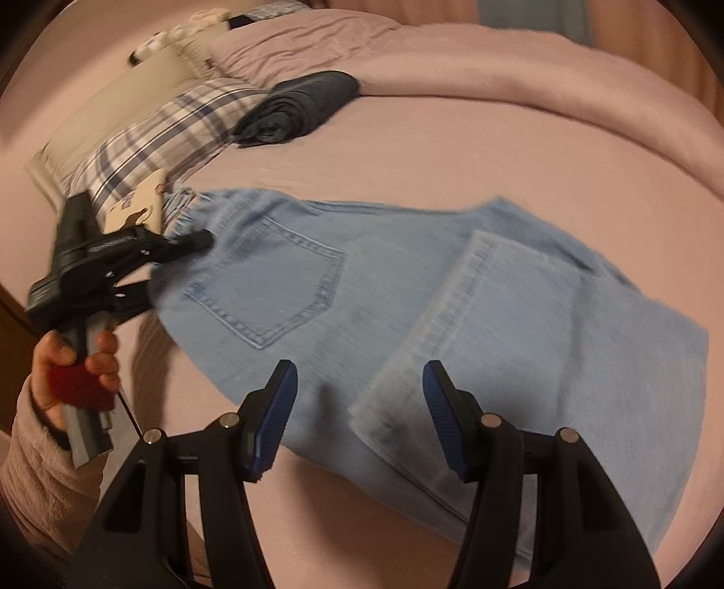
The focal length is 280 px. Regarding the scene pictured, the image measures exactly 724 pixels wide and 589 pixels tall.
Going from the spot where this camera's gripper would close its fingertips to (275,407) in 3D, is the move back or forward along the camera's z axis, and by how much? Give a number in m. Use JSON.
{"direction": "back", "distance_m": 0.046}

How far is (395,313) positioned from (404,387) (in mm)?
45

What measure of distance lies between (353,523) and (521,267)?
173 millimetres

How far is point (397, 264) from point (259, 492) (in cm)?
16.5

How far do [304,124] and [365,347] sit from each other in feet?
1.311

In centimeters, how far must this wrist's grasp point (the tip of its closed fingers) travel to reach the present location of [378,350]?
2.0

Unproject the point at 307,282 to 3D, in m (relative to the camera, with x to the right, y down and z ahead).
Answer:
(-0.038, -0.008, 0.186)

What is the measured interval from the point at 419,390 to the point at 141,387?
23.6cm

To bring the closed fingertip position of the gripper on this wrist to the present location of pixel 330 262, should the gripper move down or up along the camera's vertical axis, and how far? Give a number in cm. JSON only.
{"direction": "up", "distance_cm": 5.9}

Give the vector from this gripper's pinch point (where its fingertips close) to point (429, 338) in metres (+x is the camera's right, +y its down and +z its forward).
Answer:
(0.034, -0.013, 0.014)

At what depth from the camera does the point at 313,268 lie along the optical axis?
0.629ft

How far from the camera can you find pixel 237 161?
0.404 meters

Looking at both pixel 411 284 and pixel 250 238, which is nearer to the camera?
pixel 411 284

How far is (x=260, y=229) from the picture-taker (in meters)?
0.213

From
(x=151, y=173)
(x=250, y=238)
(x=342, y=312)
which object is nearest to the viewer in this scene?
(x=342, y=312)

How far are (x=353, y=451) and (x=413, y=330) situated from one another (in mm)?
71

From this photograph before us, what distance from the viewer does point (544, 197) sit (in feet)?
0.601

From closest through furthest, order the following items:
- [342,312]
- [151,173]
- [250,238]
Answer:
[342,312] → [250,238] → [151,173]

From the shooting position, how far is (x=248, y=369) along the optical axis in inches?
6.15

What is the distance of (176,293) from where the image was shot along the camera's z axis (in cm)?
19.0

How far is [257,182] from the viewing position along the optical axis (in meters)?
0.322

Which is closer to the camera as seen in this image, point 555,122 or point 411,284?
point 411,284

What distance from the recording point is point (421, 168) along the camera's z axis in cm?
24.2

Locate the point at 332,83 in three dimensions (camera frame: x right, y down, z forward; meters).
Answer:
(-0.054, -0.374, 0.387)

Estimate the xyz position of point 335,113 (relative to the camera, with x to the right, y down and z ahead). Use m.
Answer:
(-0.048, -0.314, 0.410)

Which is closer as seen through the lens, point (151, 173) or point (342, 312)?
point (342, 312)

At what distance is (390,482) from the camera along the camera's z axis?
0.348ft
